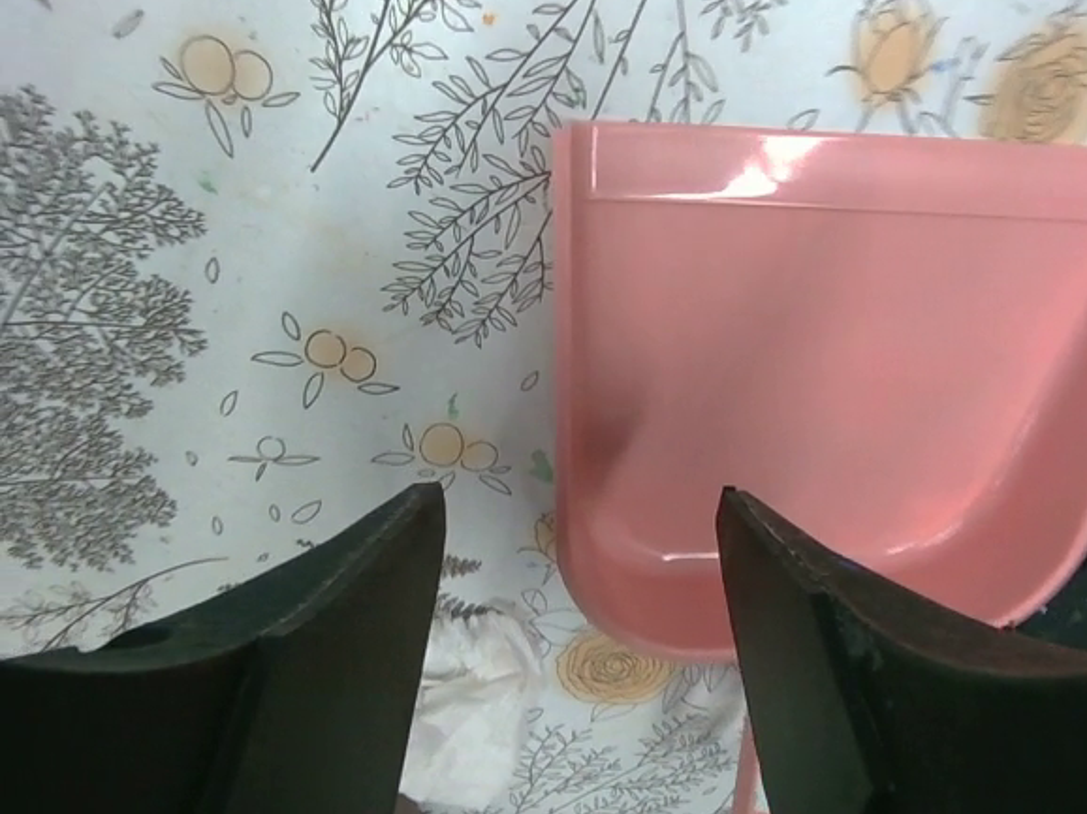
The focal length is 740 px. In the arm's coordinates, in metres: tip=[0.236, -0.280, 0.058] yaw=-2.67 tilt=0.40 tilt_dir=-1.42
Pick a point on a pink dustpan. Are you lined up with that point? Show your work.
Pink dustpan: pixel (892, 337)
Spot straight below the gripper: (563, 417)
Gap right in the picture ≈ 0.082 m
Gap up in the picture ≈ 0.016 m
Picture right, in the arm's axes = (cos(yaw), sin(yaw)) = (cos(-2.67), sin(-2.67)) = (-0.891, -0.454)
Picture up, in the arm's axes = (-sin(yaw), cos(yaw)) = (0.454, -0.891)
Move = gap right × picture right + gap up × picture up = 0.082 × (-0.891, -0.454) + 0.016 × (0.454, -0.891) = (-0.066, -0.051) m
Target = tip + move = (0.236, -0.280) + (-0.066, -0.051) = (0.170, -0.331) m
Distance to move = √((-0.066)² + (-0.051)²) = 0.083 m
Lined up (within 0.02 m)? 0.083 ≥ 0.02, so no
